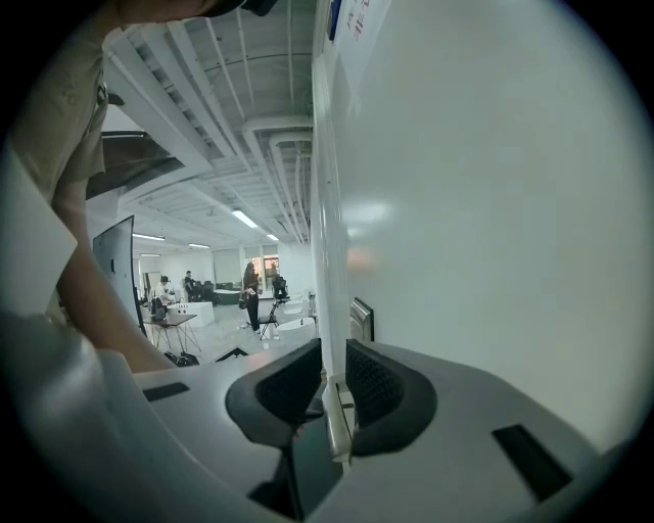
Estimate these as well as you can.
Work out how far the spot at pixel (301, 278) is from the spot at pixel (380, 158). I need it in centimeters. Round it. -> ~424 cm
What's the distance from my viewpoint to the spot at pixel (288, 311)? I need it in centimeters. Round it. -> ~357 cm
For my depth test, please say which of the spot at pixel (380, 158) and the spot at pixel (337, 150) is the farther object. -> the spot at pixel (337, 150)
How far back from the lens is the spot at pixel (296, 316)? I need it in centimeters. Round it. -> ~348 cm
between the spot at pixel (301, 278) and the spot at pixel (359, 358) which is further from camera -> the spot at pixel (301, 278)
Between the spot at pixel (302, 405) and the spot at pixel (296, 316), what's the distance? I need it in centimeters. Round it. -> ~366 cm
